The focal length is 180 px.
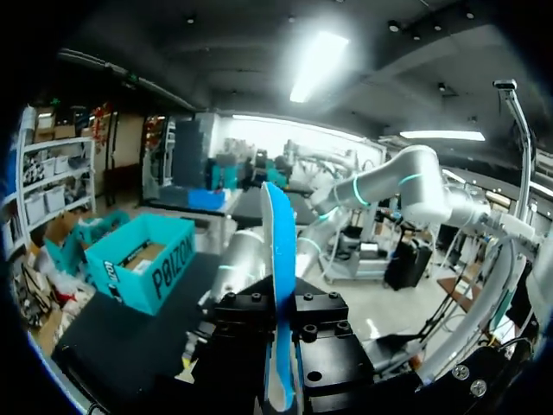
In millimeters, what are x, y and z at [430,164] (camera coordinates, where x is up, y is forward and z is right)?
(118, 319, 346)

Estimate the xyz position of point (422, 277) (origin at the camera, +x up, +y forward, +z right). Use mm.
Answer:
(-978, 2093, 2127)

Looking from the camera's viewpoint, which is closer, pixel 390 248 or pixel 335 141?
pixel 390 248

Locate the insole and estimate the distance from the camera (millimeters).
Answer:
(277, 259), 96 millimeters

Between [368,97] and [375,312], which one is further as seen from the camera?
[368,97]

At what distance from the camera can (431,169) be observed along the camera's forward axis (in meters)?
0.318

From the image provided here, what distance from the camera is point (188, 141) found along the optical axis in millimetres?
1569

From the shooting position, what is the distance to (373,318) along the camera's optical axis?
1389mm

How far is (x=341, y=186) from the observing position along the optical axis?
1.914ft

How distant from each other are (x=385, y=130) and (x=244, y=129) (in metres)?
4.924

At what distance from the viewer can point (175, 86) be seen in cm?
300.8

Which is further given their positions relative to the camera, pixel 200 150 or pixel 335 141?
pixel 335 141

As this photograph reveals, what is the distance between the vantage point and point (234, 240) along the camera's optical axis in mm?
441

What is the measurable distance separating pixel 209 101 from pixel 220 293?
658.8cm

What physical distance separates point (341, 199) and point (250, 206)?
1178 millimetres

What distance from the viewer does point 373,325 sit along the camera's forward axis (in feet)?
4.276

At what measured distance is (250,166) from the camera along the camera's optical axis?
19.000ft

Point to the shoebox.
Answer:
(143, 268)

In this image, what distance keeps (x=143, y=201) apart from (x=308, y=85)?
4.176 metres
